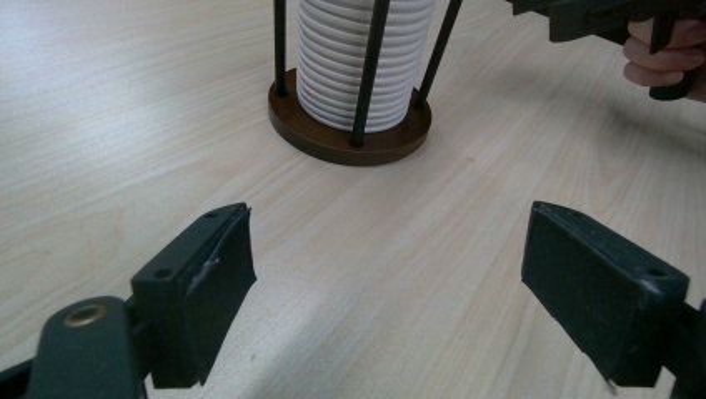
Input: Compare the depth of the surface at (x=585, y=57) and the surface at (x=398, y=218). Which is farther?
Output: the surface at (x=585, y=57)
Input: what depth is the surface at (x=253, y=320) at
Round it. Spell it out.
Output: fourteen centimetres
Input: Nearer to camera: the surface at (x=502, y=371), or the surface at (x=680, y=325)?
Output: the surface at (x=680, y=325)
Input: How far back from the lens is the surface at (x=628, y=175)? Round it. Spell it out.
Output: twenty-six centimetres
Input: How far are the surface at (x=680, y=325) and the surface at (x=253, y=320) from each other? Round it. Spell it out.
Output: thirteen centimetres
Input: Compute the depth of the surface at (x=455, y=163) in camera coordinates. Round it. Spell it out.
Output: twenty-three centimetres
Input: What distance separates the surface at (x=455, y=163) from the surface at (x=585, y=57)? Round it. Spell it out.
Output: thirty centimetres
